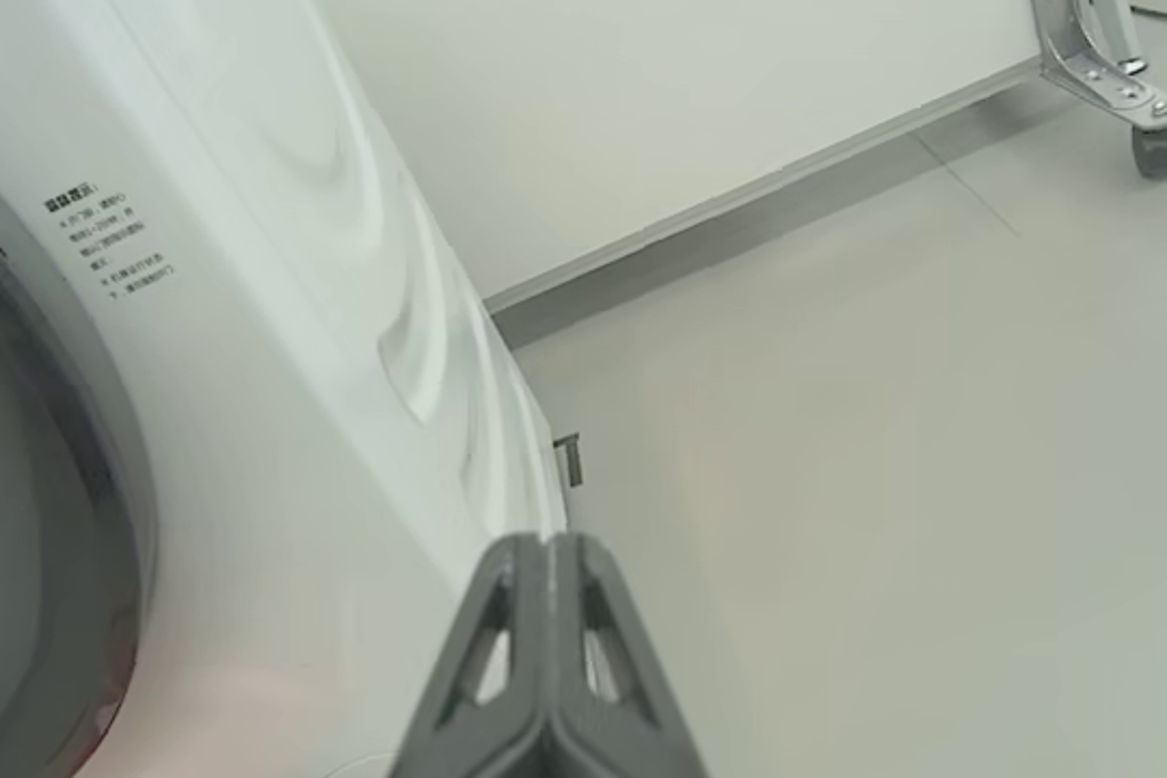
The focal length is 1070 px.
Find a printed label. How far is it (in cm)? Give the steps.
Position in the image: (98, 219)
Edges: (76, 186), (144, 289)
Span in the image = √((144 - 76)² + (289 - 186)²) = 123 px
Real span ≈ 4.3 cm
Distance = focal length · real span / span in the image = 1070 · 4.3 / 123 = 37.4 cm
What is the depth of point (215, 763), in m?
0.557
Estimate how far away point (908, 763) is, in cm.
56.9
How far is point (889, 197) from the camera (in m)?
1.039
